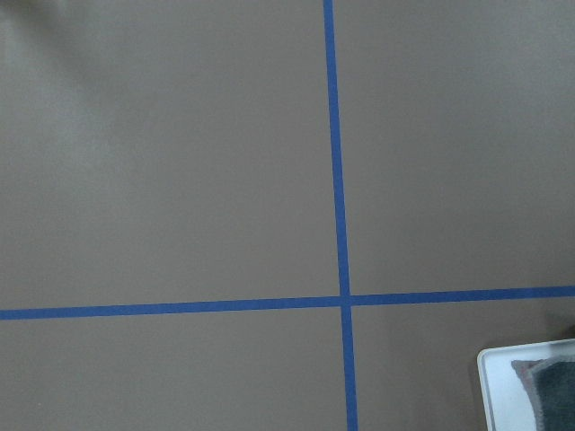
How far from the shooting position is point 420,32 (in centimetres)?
45.0

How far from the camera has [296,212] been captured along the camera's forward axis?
1.404ft

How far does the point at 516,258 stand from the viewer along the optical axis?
41.0 centimetres

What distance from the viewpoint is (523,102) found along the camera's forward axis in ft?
1.419

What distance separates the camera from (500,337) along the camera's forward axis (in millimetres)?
400

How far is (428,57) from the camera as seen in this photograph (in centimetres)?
44.5

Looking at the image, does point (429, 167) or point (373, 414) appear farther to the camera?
point (429, 167)

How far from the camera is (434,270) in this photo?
1.352ft

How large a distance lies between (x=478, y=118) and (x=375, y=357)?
265 millimetres

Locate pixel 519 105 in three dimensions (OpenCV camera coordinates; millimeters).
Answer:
(240, -117, 432)

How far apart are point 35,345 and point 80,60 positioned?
30.9 cm

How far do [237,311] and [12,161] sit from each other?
0.296m

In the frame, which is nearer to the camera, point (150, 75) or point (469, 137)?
point (469, 137)

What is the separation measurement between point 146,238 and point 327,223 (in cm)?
18.7

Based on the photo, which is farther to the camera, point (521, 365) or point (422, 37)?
point (422, 37)

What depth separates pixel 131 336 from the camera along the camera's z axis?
418mm

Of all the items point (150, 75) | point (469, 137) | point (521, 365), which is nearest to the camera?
point (521, 365)

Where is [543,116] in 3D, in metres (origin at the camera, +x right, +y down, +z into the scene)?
(0.263, -0.105, 0.429)

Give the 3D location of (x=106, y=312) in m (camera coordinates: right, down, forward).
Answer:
(-0.184, 0.095, 0.423)

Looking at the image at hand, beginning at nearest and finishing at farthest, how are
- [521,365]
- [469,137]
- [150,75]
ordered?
[521,365], [469,137], [150,75]

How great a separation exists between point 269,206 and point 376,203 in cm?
11.0

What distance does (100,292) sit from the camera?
16.78 inches

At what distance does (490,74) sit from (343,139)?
17.0 centimetres
